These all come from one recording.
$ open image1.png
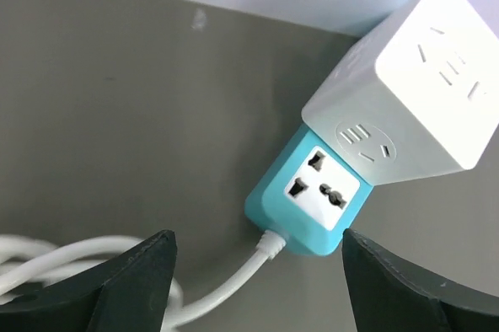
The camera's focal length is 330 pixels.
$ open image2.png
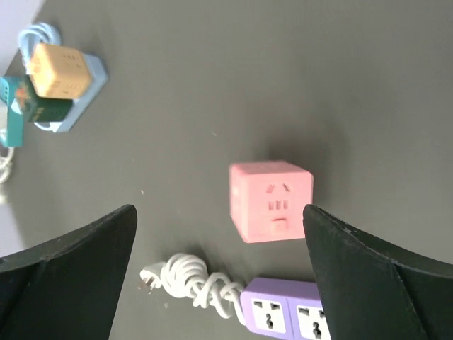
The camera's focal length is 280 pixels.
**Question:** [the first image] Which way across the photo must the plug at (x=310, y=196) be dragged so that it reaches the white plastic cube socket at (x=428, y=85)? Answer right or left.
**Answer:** Right

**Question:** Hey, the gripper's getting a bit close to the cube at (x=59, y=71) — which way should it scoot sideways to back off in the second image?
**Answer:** Right

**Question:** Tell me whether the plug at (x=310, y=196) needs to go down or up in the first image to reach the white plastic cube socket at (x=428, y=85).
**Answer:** Up

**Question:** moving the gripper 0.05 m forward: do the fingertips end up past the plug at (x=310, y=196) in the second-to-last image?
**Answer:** Yes

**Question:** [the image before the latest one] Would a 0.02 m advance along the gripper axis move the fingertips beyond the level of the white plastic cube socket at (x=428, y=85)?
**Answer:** No

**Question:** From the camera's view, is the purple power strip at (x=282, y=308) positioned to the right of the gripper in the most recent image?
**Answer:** Yes

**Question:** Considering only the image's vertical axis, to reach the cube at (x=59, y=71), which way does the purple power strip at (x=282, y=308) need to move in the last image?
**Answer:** Up

